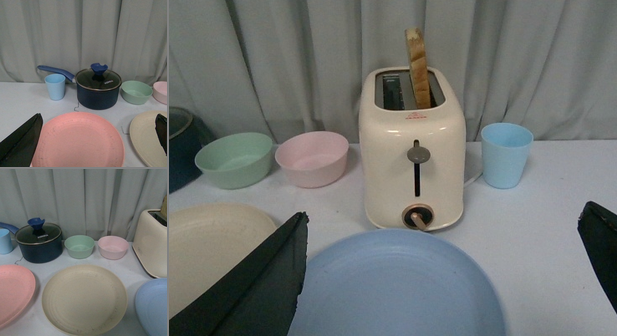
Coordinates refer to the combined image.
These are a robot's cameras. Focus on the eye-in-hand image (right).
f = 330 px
> Is the target, the cream-beige plate seen at (195, 257), left or right of where the fingers are?
Left
> Does the light blue plate seen at (394, 290) appear on the left or right relative to the tool tip?
Left
> Vertically, in the gripper's view, how far is the light blue plate seen at (394, 290) from the jaws' center line?
Down 0.260 m
> How far off is the light blue plate seen at (394, 290) from whoever took this picture?
About 0.368 m
> Using the camera on my hand, how far up or down is the cream-beige plate seen at (195, 257) from where I point?
Down 0.267 m
> How far ahead of the fingertips, in the direction they point, is the cream-beige plate seen at (195, 257)?
About 0.209 m
